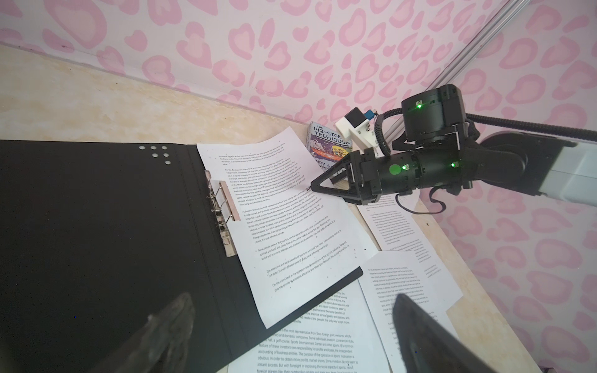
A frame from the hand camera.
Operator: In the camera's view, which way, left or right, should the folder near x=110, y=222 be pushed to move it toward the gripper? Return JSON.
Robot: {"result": "right"}
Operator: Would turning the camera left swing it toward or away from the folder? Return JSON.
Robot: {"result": "toward"}
